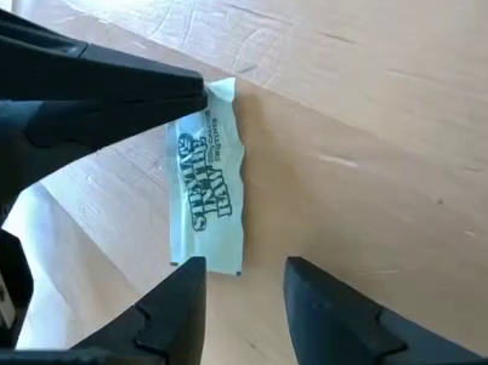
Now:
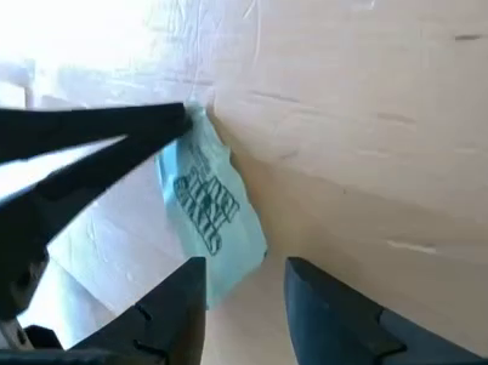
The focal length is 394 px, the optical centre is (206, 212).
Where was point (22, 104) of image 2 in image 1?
[16, 7]
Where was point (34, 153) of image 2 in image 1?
moved
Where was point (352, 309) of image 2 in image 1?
on the gripper
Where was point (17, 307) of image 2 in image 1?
moved
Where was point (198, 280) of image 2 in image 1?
on the gripper
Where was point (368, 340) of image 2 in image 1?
on the gripper
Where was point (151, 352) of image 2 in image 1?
on the gripper
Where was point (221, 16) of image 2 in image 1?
out of view
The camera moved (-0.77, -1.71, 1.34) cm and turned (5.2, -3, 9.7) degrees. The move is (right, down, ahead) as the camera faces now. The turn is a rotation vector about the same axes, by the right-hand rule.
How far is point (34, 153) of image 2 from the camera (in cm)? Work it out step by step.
In image 1: it moved, so can't triangulate
Depth ≈ 12.1 cm
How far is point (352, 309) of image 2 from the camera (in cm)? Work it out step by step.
In image 1: it moves with the camera, so can't triangulate
Depth ≈ 7.6 cm
